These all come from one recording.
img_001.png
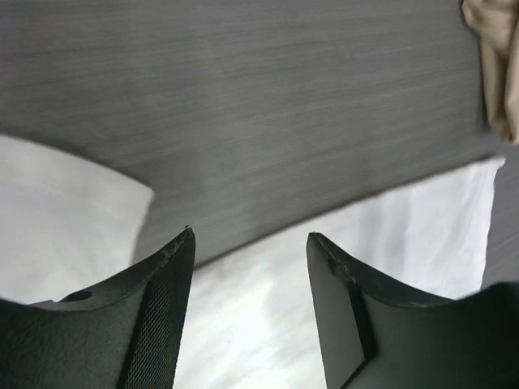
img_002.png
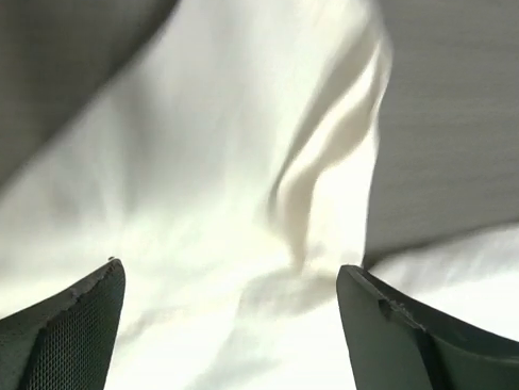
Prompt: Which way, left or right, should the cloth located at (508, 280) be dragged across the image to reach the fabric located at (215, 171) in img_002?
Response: left

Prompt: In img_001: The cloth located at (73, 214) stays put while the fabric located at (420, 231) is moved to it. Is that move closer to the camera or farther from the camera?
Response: closer

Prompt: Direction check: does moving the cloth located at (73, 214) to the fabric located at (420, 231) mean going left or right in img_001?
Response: right

